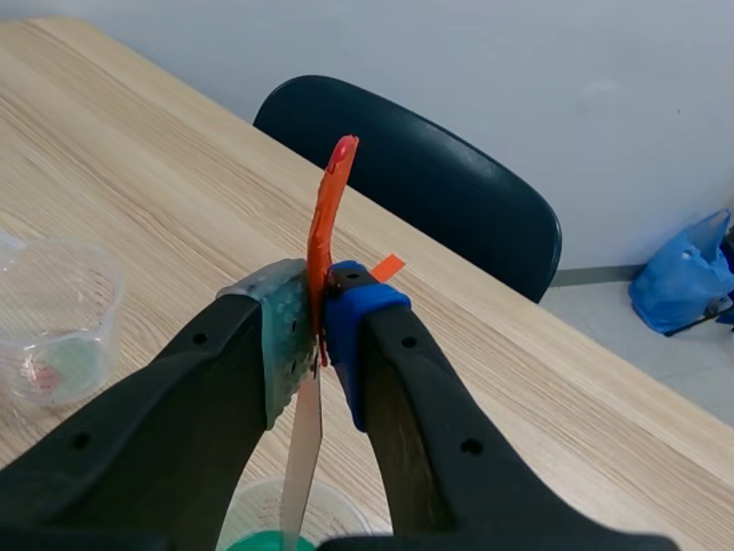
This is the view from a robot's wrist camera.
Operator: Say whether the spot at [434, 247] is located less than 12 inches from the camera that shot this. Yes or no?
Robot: No
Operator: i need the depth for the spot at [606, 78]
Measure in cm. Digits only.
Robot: 116
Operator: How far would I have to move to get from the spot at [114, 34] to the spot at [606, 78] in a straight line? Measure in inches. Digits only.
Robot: 40
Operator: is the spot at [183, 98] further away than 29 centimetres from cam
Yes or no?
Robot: Yes
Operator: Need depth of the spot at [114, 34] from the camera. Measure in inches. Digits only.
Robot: 32
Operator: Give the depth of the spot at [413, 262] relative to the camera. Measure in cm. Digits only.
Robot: 57
